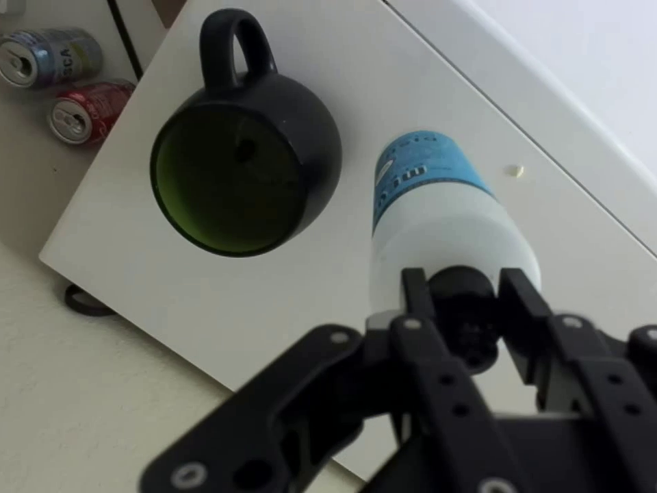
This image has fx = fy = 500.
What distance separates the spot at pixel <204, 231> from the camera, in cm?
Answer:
Maybe 30.1 cm.
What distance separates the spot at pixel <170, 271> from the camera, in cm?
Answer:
Maybe 43.7 cm.
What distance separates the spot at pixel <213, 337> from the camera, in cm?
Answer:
Maybe 46.3 cm.
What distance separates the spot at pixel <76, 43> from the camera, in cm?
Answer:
Maybe 63.9 cm.
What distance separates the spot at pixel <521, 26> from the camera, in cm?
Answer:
Maybe 58.4 cm.
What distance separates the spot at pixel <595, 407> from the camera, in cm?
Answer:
Maybe 8.6 cm.
